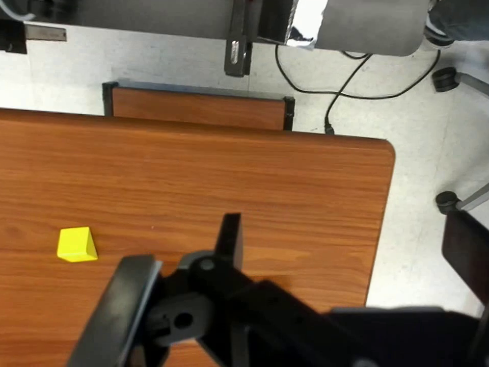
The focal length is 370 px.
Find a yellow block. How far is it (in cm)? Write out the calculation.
Position in the image: (76, 250)
Edge pixels: (75, 228), (77, 261)
Span in the image = sqrt((77 - 75)^2 + (261 - 228)^2) = 33 px
Actual span: about 3.5 cm
Distance from the camera = focal length * actual span / span in the image = 370 * 3.5 / 33 = 39.2 cm
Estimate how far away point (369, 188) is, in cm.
38.5
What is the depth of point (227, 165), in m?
0.374
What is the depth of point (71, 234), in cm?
38.6
